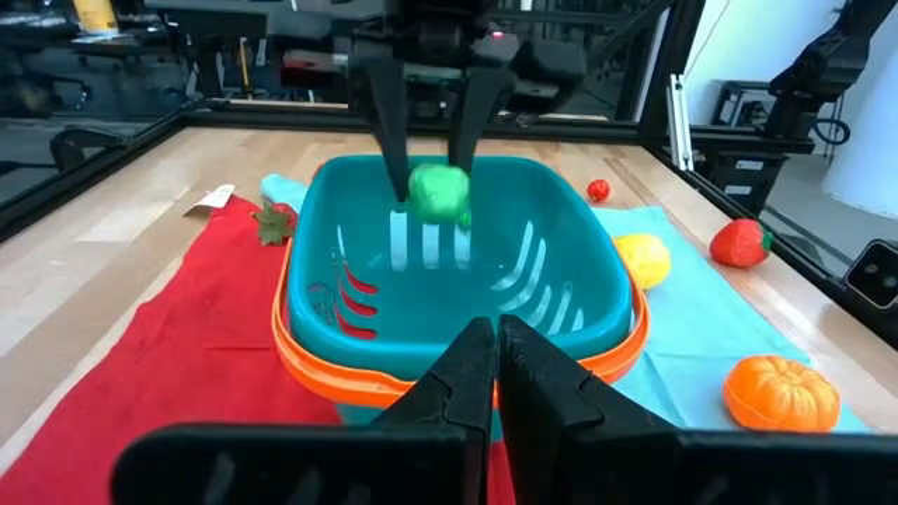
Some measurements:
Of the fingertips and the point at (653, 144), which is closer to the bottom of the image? the fingertips
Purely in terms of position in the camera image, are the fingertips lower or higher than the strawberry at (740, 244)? lower
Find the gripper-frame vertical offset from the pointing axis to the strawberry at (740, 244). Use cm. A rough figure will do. 7 cm down
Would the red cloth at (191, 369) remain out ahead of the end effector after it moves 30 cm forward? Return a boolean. false
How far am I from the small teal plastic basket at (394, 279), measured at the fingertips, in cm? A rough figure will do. about 26 cm
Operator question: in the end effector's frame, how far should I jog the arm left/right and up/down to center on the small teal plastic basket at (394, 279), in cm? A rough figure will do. 6 cm left; 8 cm down
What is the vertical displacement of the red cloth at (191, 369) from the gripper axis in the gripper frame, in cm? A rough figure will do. 10 cm down
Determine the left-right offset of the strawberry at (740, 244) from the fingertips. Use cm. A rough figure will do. 25 cm right
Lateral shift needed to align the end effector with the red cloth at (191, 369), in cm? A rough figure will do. 17 cm left
